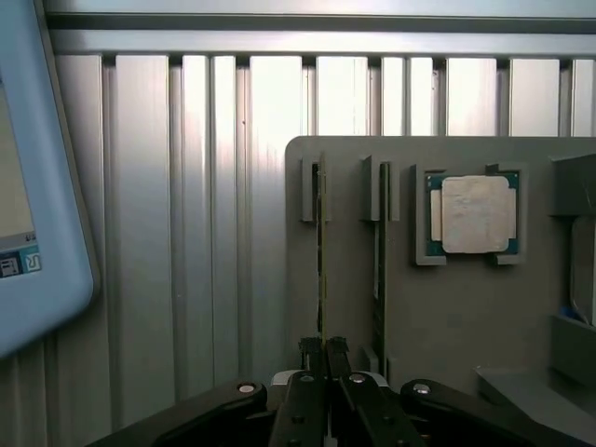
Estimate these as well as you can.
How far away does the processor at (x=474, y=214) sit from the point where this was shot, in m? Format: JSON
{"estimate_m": 0.204}

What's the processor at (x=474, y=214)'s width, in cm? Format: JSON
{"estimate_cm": 5.1}

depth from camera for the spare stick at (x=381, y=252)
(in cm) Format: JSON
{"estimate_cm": 19.8}

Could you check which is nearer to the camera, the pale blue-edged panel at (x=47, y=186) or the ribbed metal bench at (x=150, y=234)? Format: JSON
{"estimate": "pale blue-edged panel"}

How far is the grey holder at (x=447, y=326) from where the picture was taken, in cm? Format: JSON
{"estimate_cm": 22.1}

